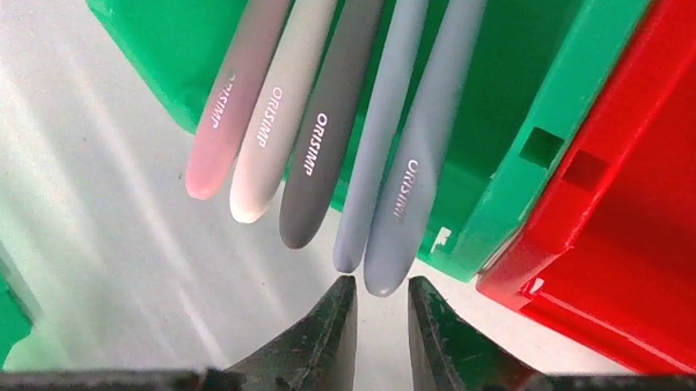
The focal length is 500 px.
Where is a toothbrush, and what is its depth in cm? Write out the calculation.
Location: (404, 208)
Endpoints: (409, 113), (451, 126)
Span in pixels = sqrt((451 - 409)^2 + (126 - 113)^2) = 44 px
Physical span ≈ 1.3 cm
Distance from the camera = focal length * physical span / span in pixels = 500 * 1.3 / 44 = 14.8 cm
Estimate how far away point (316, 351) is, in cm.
8.8
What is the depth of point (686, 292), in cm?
16.6
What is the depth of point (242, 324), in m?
0.24
